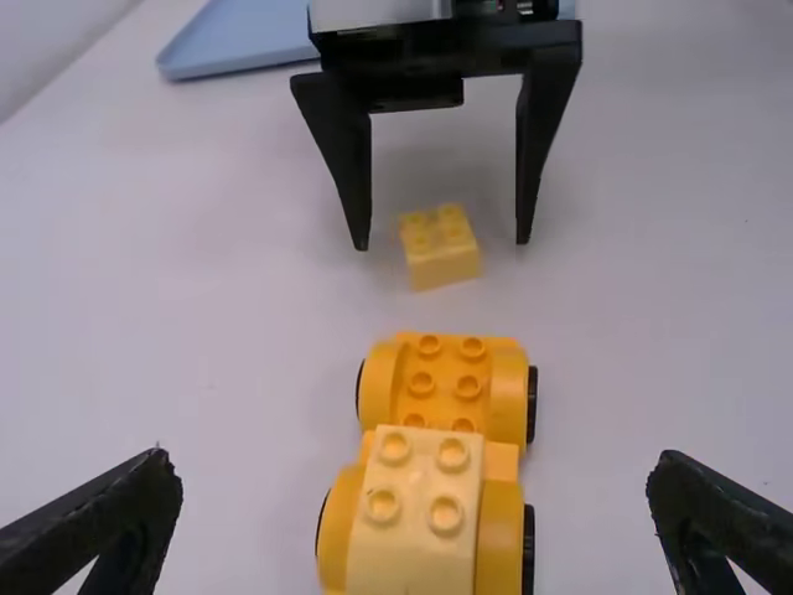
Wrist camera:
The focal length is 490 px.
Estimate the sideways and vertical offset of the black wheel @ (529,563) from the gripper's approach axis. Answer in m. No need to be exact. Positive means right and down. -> (+0.03, +0.05)
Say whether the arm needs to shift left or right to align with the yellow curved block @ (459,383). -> right
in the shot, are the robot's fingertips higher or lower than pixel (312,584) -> higher
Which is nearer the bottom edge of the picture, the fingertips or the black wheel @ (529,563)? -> the black wheel @ (529,563)
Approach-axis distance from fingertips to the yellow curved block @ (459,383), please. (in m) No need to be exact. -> 0.07
